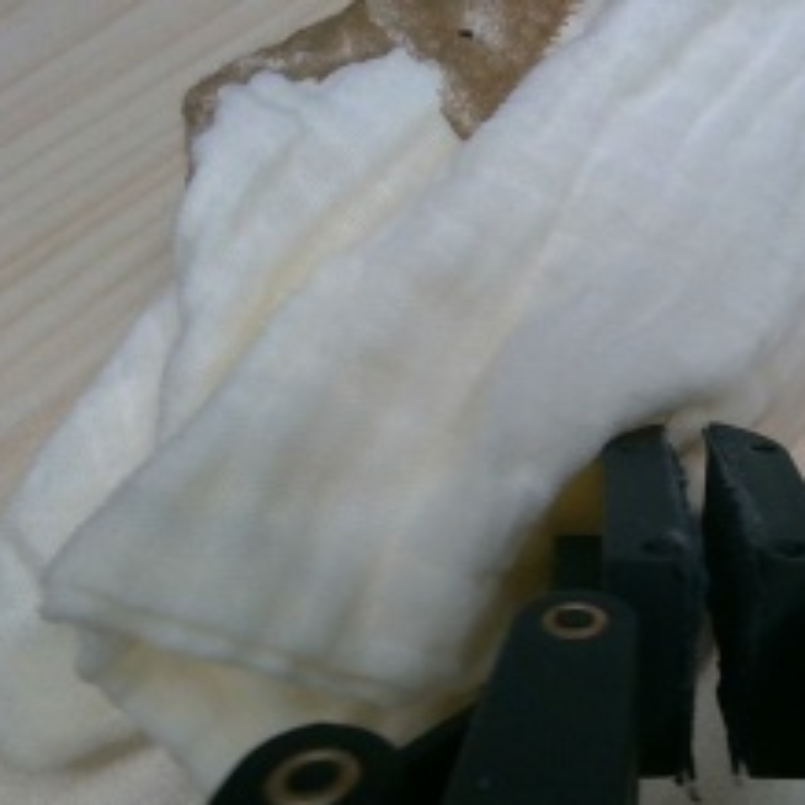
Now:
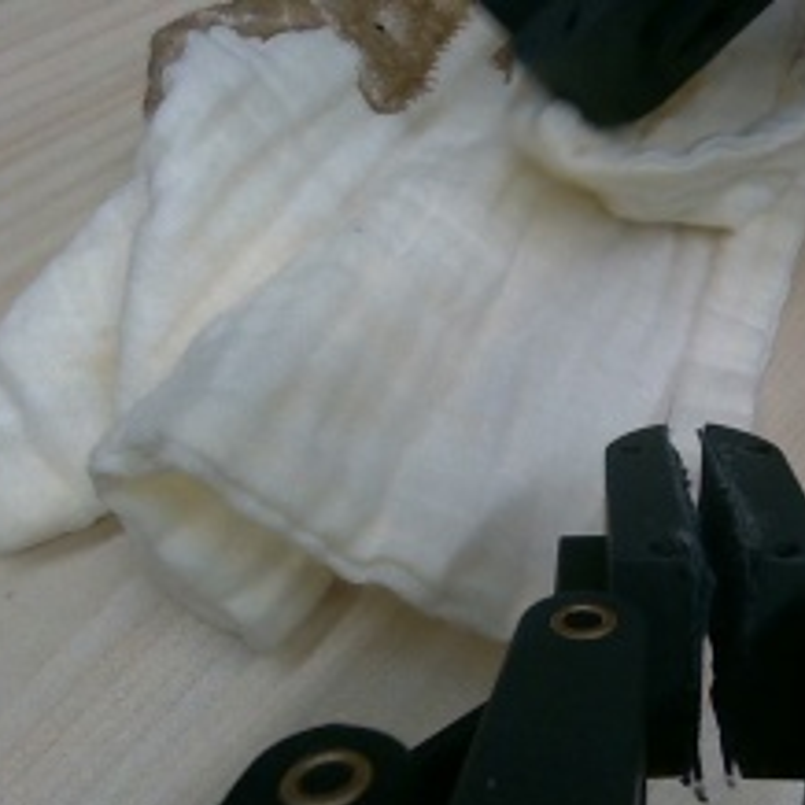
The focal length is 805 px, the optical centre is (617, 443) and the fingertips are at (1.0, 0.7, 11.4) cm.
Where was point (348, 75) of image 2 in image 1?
[428, 103]
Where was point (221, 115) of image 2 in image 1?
[258, 195]
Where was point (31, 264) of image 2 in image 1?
[68, 386]
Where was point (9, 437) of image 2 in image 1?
[33, 630]
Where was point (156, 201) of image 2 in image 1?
[187, 321]
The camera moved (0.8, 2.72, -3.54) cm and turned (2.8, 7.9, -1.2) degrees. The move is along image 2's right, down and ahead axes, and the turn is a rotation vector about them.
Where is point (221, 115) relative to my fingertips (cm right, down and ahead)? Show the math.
In image 1: (258, 195)
Lens distortion: small
With the camera's turn undone = (258, 195) rotated by (-2.8, -7.9, 1.2) degrees = (127, 212)
Parallax in y = 212 - 115 = 97 px
Pixels from centre = 212 - 443 = -231 px
Depth = (focal length * move down - pixels from centre * move ahead) / parallax = (805 * 2.72 - (-231) * (-3.54)) / 97 = (2189.6 - 817.74) / 97 = 1371.86 / 97 = 14.1 cm
Right of the camera = (x - centre x) * depth / focal length = (221 - 617) * 14.1 / 805 = -6.9 cm
Down from the camera = (y - centre y) * depth / focal length = (115 - 443) * 14.1 / 805 = -5.7 cm
From the fingertips = (right, down, depth) - fingertips = (-6.9, -5.7, 14.1) - (1.0, 0.7, 11.4) = (-7.9, -6.4, 2.7) cm
Between the fingers? no
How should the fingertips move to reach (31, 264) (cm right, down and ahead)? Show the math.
In image 1: (68, 386)
Lens distortion: small
With the camera's turn undone = (68, 386) rotated by (-2.8, -7.9, 1.2) degrees = (-110, 407)
Parallax in y = 407 - 264 = 143 px
Pixels from centre = 407 - 443 = -36 px
Depth = (focal length * move down - pixels from centre * move ahead) / parallax = (805 * 2.72 - (-36) * (-3.54)) / 143 = (2189.6 - 127.44) / 143 = 2062.16 / 143 = 14.4 cm
Right of the camera: about -10.6 cm
Down from the camera: about -3.3 cm
From the fingertips = (right, down, depth) - fingertips = (-10.6, -3.3, 14.4) - (1.0, 0.7, 11.4) = (-11.6, -4.0, 3.0) cm
Between the fingers? no
